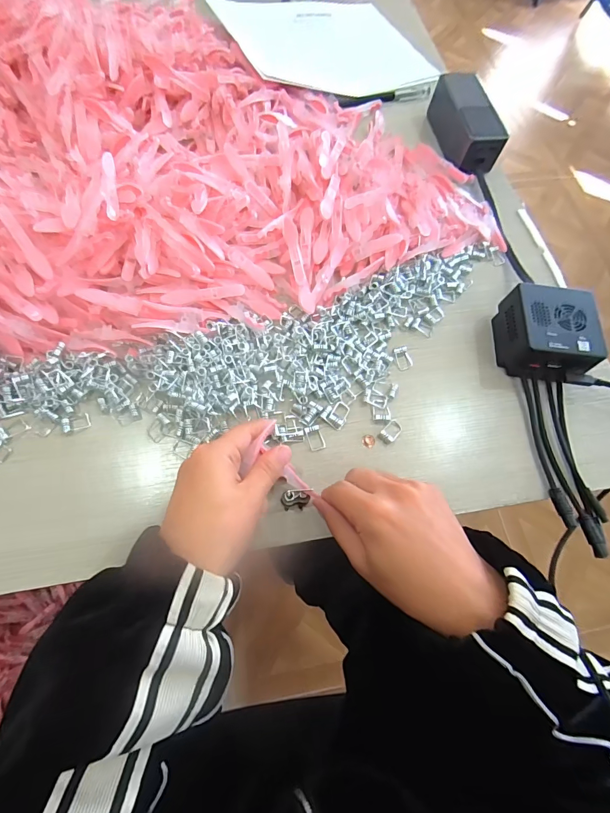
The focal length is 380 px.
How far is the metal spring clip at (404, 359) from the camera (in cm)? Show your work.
Endpoints: (397, 347), (407, 370)
Real span ≈ 2.4 cm
Apparent span = sqrt((407 - 397)^2 + (370 - 347)^2) = 25 px
Distance from the camera = focal length * real span / apparent span = 380 * 2.4 / 25 = 36.5 cm
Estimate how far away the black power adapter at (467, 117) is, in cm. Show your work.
Endpoints: (441, 75), (489, 172)
Real span ≈ 14.0 cm
Apparent span = sqrt((489 - 441)^2 + (172 - 75)^2) = 108 px
Distance from the camera = focal length * real span / apparent span = 380 * 14.0 / 108 = 49.3 cm
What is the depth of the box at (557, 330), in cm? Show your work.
Endpoints: (491, 329), (602, 329)
Real span ≈ 10.8 cm
Apparent span = 602 - 491 = 111 px
Distance from the camera = focal length * real span / apparent span = 380 * 10.8 / 111 = 37.0 cm
